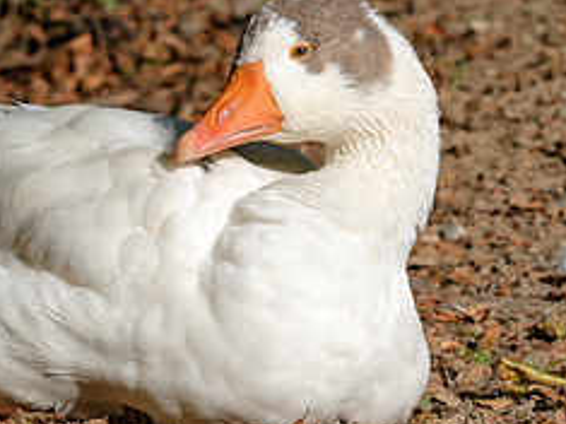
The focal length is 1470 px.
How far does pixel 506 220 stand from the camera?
5733 mm

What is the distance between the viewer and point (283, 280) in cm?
348

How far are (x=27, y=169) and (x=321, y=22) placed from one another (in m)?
0.86

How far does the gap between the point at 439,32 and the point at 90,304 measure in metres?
4.13

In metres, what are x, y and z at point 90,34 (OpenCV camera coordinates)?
(-1.00, -0.92, 7.64)

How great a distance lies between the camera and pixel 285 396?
11.6 feet

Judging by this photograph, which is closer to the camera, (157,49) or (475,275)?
(475,275)

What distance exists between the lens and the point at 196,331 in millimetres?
3461

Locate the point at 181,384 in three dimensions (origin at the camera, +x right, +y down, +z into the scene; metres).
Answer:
(-0.24, 0.40, 3.51)

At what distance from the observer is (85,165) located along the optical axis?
3793mm

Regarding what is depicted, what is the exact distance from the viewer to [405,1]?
7651 mm

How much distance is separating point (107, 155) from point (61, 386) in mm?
604

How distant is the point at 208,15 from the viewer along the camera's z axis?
7692mm

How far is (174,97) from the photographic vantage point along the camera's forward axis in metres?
7.08

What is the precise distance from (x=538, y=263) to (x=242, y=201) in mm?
1936

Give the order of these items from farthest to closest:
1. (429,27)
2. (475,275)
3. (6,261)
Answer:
(429,27), (475,275), (6,261)

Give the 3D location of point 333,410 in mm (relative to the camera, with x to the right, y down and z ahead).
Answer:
(124, 481, 3603)

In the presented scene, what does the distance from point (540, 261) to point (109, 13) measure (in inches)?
126

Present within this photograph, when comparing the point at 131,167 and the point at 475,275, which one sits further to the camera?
the point at 475,275

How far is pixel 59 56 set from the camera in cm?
759

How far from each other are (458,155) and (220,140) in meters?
2.76

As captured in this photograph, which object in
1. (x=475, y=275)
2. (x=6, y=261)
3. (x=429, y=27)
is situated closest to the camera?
(x=6, y=261)
